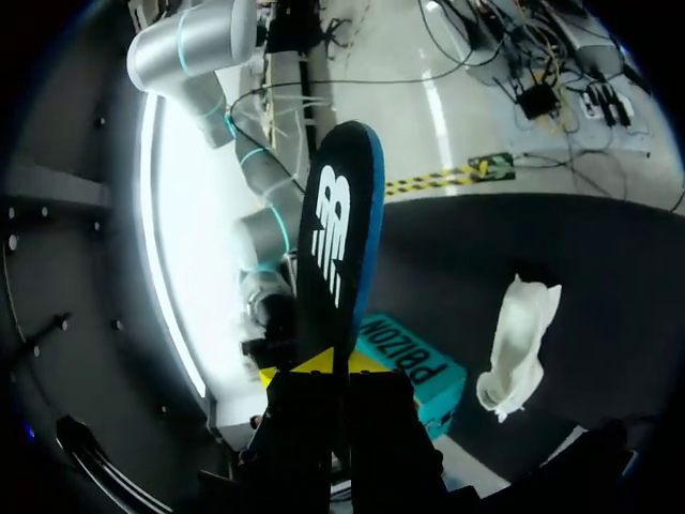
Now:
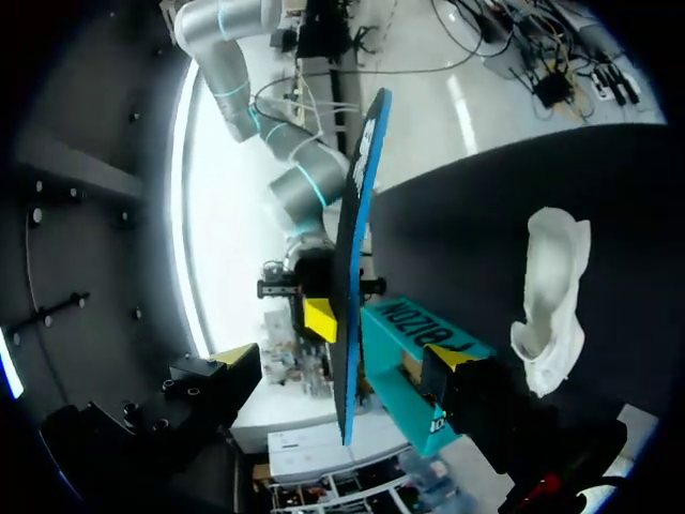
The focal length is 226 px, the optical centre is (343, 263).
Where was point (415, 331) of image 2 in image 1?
[396, 353]
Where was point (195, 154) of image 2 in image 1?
[164, 156]
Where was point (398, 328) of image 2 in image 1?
[380, 349]
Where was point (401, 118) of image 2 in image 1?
[374, 116]
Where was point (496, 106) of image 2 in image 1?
[474, 113]
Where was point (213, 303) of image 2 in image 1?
[190, 307]
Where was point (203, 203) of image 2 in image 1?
[174, 207]
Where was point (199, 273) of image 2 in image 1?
[174, 278]
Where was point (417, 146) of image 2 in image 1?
[390, 146]
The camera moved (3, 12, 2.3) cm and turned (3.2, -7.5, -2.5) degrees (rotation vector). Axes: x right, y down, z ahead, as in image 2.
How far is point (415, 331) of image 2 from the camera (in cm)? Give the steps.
In image 1: (396, 353)
Lens distortion: too large to triangulate
Estimated depth ≈ 51.0 cm
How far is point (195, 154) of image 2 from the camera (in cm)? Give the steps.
In image 1: (164, 156)
Lens distortion: too large to triangulate
Estimated depth ≈ 248.4 cm
